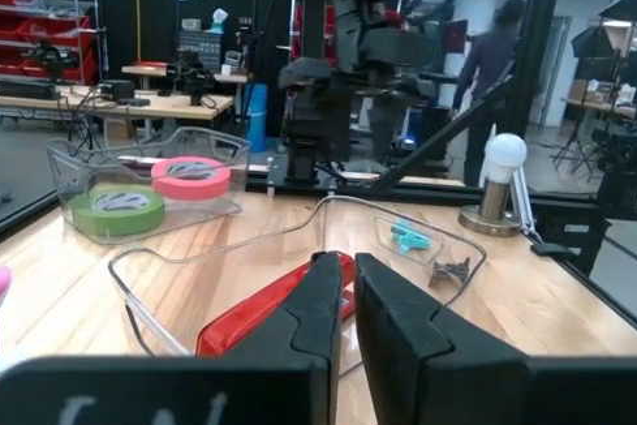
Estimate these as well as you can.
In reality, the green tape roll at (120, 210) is 67mm wide.
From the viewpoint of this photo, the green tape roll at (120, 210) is 555mm away.
